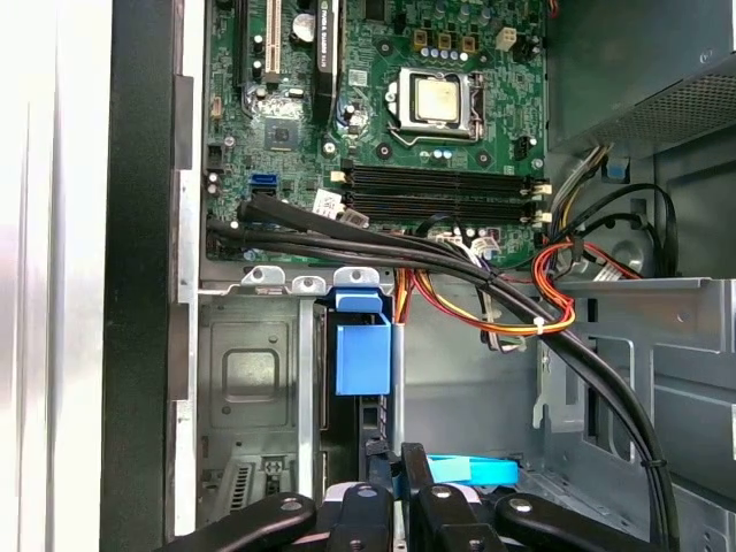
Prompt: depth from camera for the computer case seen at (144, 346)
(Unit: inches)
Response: around 5.6 inches

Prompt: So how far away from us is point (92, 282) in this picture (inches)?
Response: around 11.8 inches

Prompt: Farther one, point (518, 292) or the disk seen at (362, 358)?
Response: point (518, 292)

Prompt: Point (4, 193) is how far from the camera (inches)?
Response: around 11.4 inches

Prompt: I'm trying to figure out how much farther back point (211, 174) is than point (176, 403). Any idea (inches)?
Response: around 5.7 inches

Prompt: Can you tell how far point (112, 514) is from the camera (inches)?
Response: around 5.4 inches

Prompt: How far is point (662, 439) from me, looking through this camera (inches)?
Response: around 9.3 inches

